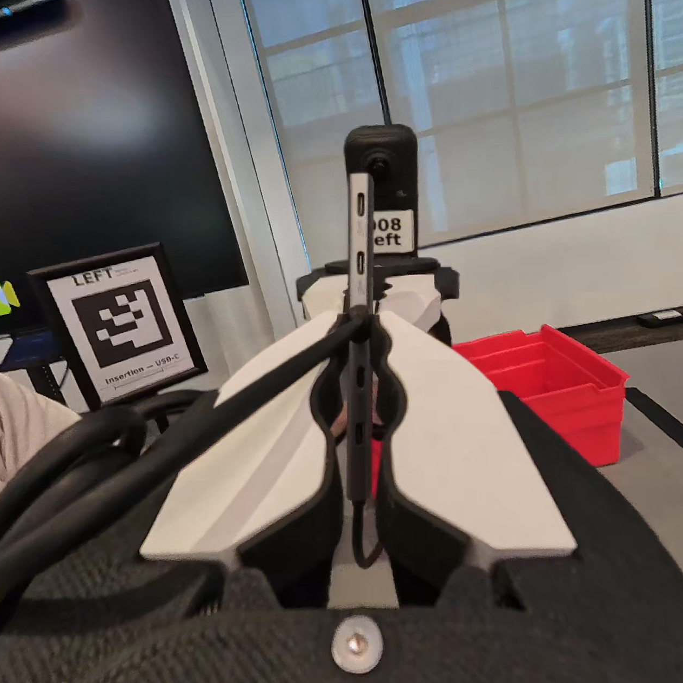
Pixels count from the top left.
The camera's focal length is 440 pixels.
Quick one: how much further out is the surface at <137, 31> than the surface at <375, 593>? Use a full sentence.
=> How much farther the surface at <137, 31> is than the surface at <375, 593> from the camera: 94.9 cm.
I'm checking: the surface at <160, 440> further than 3.4 cm from the camera?
=> yes
depth from camera for the surface at <242, 342>
Use a full sentence.
=> The z-distance from the camera to the surface at <242, 342> is 291.8 cm.
Is the surface at <628, 134> in excess of 200 cm from the lens?
=> yes
Depth check: which is nearer the camera, the surface at <345, 349> or the surface at <596, 392>? Use a full sentence.
=> Between the surface at <345, 349> and the surface at <596, 392>, the lens is nearest to the surface at <345, 349>.
